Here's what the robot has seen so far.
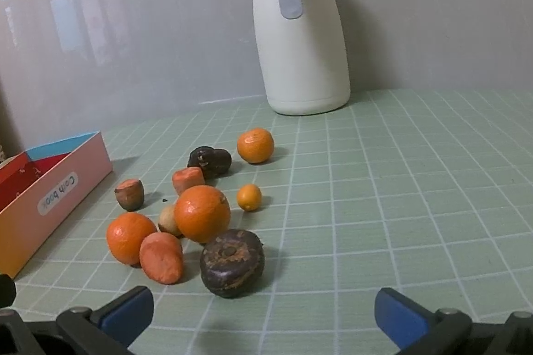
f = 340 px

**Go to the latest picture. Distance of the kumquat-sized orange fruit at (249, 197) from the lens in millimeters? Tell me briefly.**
The camera sees the kumquat-sized orange fruit at (249, 197) at a depth of 270 mm.

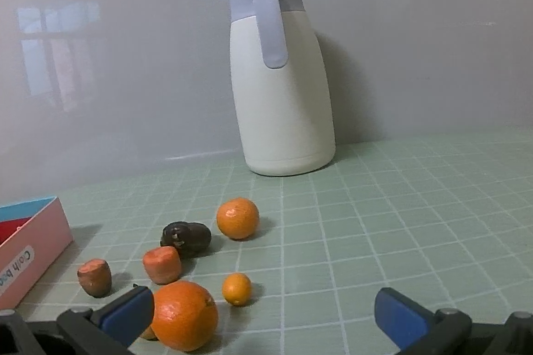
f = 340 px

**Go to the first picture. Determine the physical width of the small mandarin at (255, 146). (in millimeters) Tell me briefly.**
Measured across, the small mandarin at (255, 146) comes to 38 mm.

